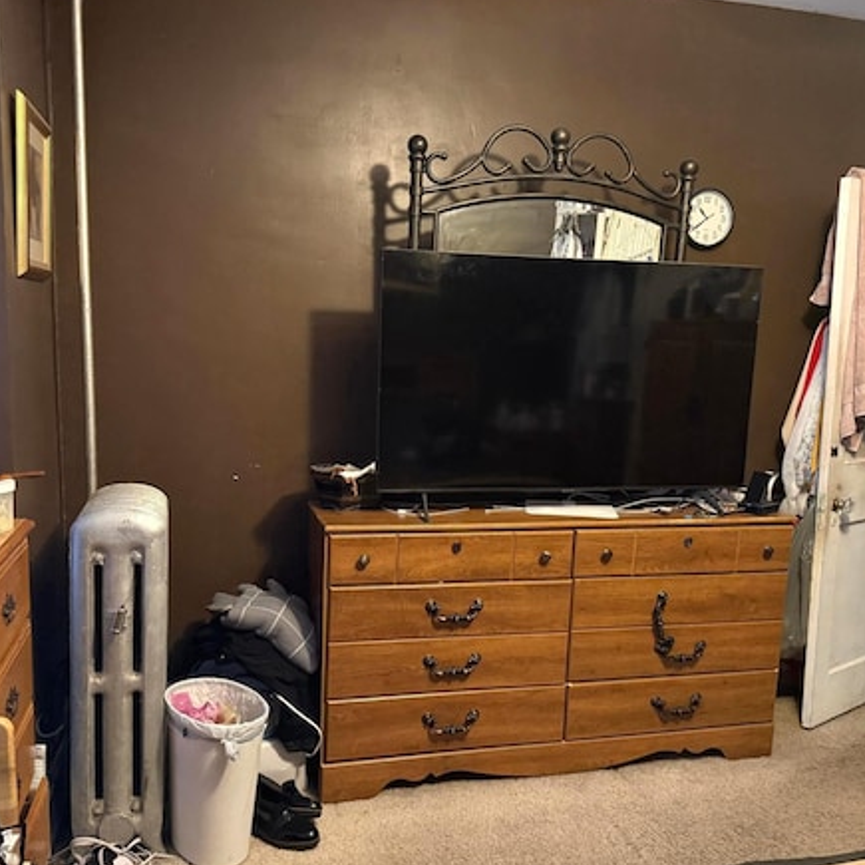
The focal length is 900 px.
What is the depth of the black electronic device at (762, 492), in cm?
293.9
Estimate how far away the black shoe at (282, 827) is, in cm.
242.4
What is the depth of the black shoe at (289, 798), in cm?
251.8
